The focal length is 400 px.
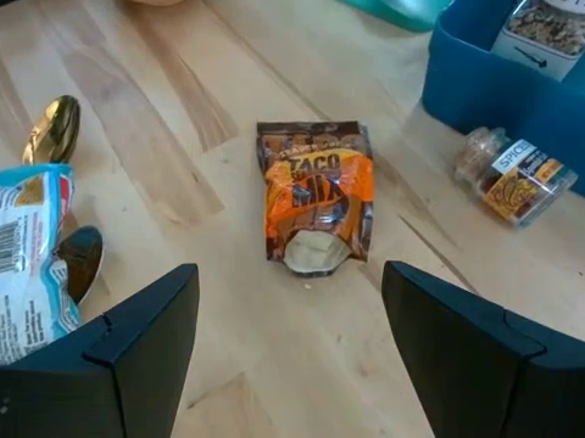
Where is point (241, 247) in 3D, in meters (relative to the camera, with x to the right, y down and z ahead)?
(-0.032, 0.018, 0.245)

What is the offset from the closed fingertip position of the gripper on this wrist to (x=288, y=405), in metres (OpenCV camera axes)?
(-0.005, 0.077, 0.092)

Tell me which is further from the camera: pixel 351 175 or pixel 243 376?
pixel 351 175

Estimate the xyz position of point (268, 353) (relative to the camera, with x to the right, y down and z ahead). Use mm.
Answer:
(-13, 73, 215)

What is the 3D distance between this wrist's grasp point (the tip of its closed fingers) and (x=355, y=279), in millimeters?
132

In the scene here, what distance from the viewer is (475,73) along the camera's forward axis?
0.810ft

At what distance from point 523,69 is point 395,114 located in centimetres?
8.9

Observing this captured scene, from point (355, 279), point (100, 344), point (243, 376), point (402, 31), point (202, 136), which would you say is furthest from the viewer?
point (402, 31)

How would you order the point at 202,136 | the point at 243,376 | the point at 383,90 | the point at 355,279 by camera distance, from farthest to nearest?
the point at 383,90 → the point at 202,136 → the point at 355,279 → the point at 243,376

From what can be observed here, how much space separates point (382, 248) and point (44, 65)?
0.319 meters

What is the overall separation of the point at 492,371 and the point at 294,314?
0.164 meters

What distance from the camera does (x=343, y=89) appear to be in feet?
1.025

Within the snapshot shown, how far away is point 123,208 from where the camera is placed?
0.257 metres

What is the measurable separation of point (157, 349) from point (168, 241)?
0.595 ft

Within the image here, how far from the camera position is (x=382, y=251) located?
0.805 feet

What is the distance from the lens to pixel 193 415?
198 millimetres

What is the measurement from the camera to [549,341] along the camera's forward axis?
0.217 feet

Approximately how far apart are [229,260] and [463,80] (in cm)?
18.5

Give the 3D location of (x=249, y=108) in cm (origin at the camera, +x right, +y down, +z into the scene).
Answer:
(-3.3, -8.4, 30.2)

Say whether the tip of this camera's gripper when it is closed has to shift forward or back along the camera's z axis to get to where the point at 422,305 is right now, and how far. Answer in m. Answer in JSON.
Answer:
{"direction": "back", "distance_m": 0.022}

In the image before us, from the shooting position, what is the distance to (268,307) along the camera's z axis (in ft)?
0.745

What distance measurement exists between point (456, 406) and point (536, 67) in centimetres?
22.3

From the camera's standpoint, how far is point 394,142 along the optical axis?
28.7 cm

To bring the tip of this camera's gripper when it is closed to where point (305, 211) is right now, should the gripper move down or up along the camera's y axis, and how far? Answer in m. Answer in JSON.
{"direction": "up", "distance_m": 0.022}

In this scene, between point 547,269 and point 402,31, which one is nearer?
point 547,269

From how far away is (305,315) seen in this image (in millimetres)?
225

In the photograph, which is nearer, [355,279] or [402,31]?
[355,279]
